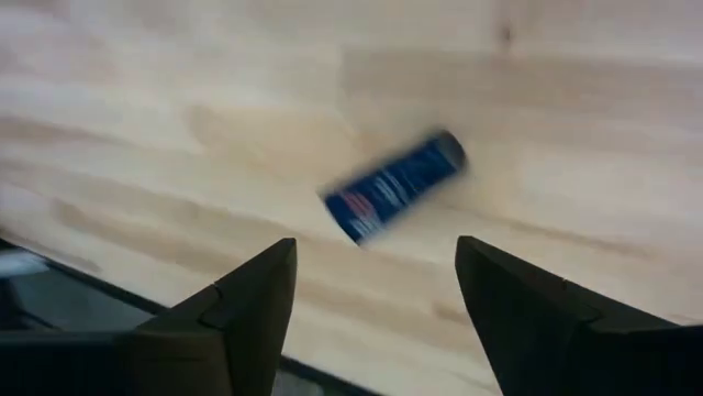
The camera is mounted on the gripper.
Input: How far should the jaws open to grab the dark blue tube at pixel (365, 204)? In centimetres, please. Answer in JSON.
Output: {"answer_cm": 2.9}
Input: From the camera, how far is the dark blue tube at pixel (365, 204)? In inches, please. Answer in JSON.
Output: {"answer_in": 9.4}
